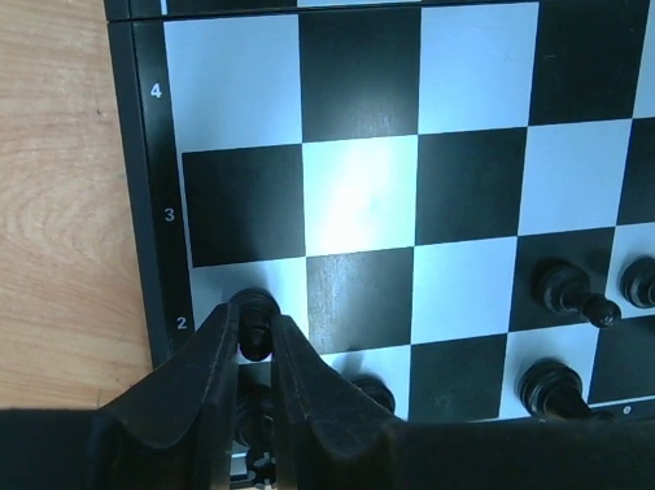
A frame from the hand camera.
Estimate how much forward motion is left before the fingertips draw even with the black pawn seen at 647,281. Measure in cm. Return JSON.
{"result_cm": 2.1}
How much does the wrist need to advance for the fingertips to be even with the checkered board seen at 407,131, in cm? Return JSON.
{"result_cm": 4.0}
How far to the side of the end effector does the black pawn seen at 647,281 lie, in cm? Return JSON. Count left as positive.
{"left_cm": -11.9}
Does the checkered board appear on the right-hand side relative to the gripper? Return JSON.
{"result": true}
